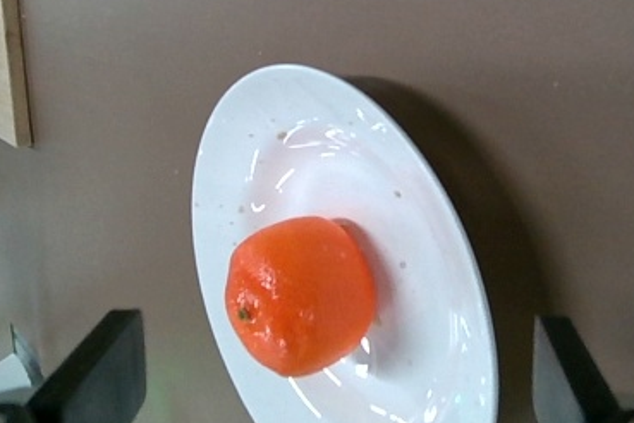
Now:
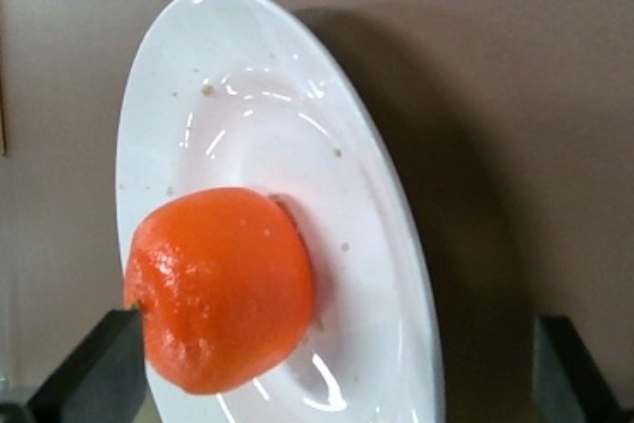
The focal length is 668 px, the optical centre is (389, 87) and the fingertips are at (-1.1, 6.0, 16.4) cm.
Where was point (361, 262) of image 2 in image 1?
[418, 277]
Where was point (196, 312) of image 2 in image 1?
[295, 317]
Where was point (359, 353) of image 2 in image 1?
[415, 343]
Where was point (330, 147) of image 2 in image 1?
[391, 189]
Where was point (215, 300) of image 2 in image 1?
[307, 307]
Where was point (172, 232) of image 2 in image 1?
[272, 256]
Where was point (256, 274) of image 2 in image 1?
[337, 286]
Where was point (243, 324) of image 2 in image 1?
[328, 324]
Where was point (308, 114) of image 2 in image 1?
[372, 163]
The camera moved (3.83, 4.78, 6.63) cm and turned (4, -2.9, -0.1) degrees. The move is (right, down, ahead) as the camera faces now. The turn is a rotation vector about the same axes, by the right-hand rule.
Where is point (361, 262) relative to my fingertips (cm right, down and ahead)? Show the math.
Same point in image 1: (418, 277)
Lens distortion: small
Without the rotation = (418, 277) rotated by (-4, 2.9, 0.1) degrees = (453, 329)
Parallax in x = 453 - 361 = 92 px
Pixels from centre = 453 - 389 = 64 px
Depth = (focal length * move right - pixels from centre * move ahead) / parallax = (668 * 3.83 - 64 * 6.63) / 92 = (2558.44 - 424.32) / 92 = 2134.12 / 92 = 23.2 cm
Right of the camera = (x - centre x) * depth / focal length = (361 - 389) * 23.2 / 668 = -1.0 cm
Down from the camera = (y - centre y) * depth / focal length = (262 - 87) * 23.2 / 668 = 6.1 cm
From the fingertips = (right, down, depth) - fingertips = (-1.0, 6.1, 23.2) - (-1.1, 6.0, 16.4) = (0.1, 0.1, 6.8) cm
Between the fingers? no
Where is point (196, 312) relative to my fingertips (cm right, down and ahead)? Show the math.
Same point in image 1: (295, 317)
Lens distortion: small
Without the rotation = (295, 317) rotated by (-4, 2.9, 0.1) degrees = (327, 369)
Parallax in x = 327 - 196 = 131 px
Pixels from centre = 327 - 389 = -62 px
Depth = (focal length * move right - pixels from centre * move ahead) / parallax = (668 * 3.83 - (-62) * 6.63) / 131 = (2558.44 - (-411.06)) / 131 = 2969.5 / 131 = 22.7 cm
Right of the camera = (x - centre x) * depth / focal length = (196 - 389) * 22.7 / 668 = -6.6 cm
Down from the camera = (y - centre y) * depth / focal length = (312 - 87) * 22.7 / 668 = 7.6 cm
From the fingertips = (right, down, depth) - fingertips = (-6.6, 7.6, 22.7) - (-1.1, 6.0, 16.4) = (-5.5, 1.6, 6.3) cm
Between the fingers? no
